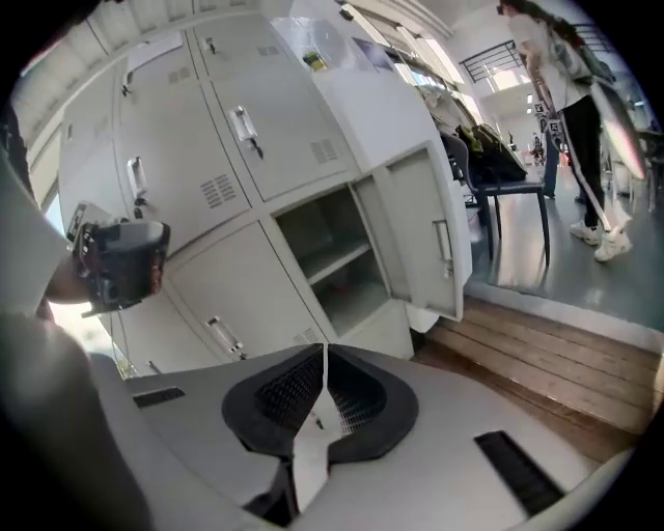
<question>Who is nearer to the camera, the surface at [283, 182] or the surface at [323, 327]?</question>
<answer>the surface at [283, 182]</answer>
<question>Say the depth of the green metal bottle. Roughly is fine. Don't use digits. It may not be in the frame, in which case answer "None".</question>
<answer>None</answer>
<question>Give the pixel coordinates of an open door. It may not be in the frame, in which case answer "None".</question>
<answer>[425, 228]</answer>
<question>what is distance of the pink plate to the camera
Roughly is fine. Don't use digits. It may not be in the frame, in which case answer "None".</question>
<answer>None</answer>
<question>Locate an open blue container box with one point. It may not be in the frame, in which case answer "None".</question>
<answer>None</answer>
